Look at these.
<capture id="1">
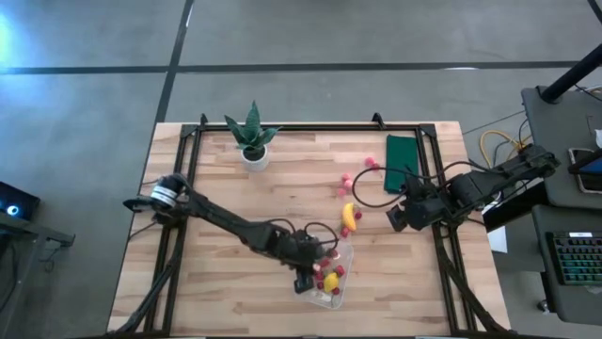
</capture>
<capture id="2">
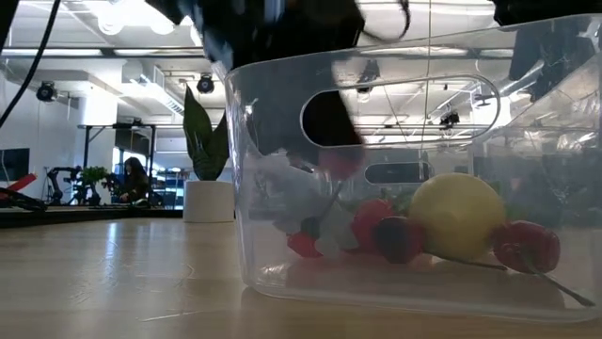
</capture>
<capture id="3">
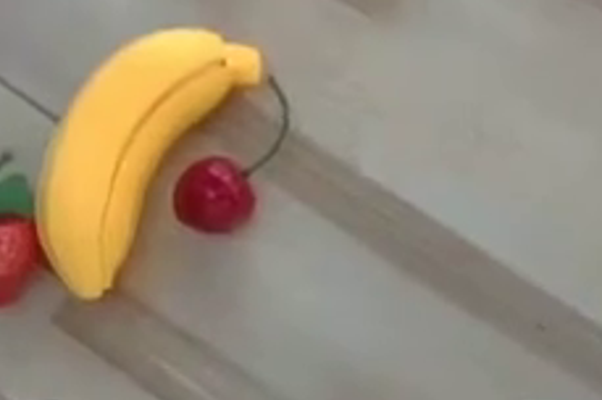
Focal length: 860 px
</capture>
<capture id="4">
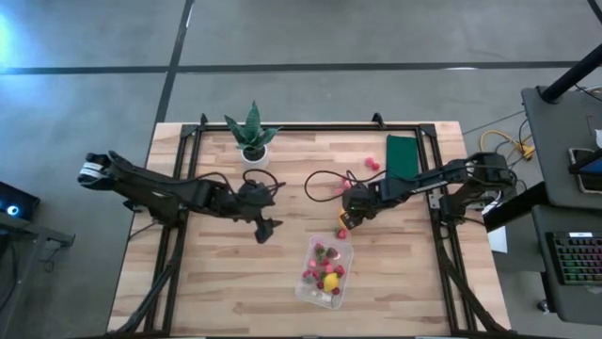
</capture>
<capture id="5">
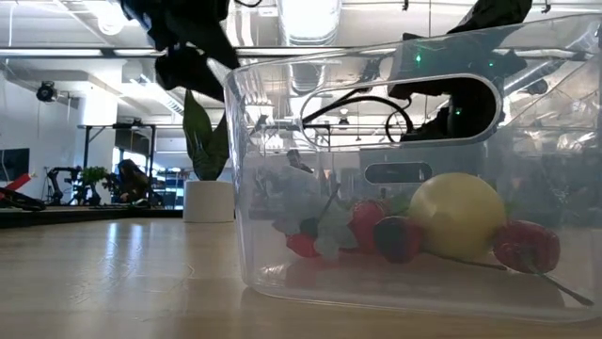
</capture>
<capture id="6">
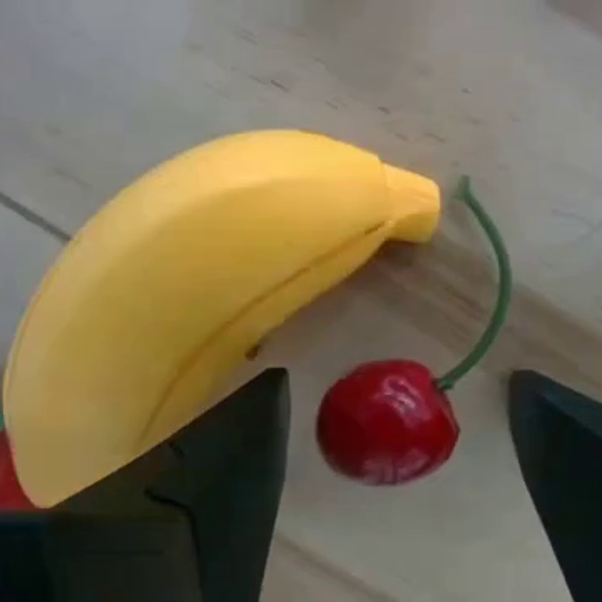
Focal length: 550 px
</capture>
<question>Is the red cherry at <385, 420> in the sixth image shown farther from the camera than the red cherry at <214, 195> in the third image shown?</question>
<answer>No.</answer>
